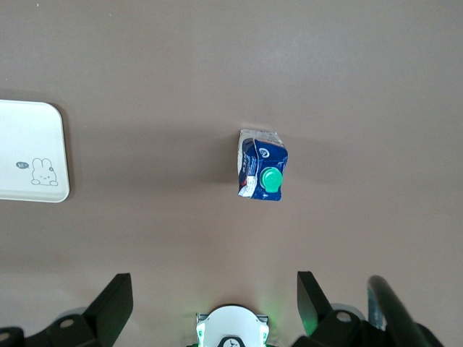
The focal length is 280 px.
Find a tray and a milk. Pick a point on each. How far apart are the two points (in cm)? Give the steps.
Tray: at (32, 149), depth ≈ 59.4 cm
Milk: at (261, 165), depth ≈ 40.9 cm
Difference in the image plane ≈ 47.2 cm
Depth difference = 59.4 − 40.9 = 18.5 cm
Total distance = √(difference in the image plane² + depth difference²) = √(47.2² + 18.5²) = 50.7 cm
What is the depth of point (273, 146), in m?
0.43
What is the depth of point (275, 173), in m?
0.41
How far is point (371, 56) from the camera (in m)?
0.53
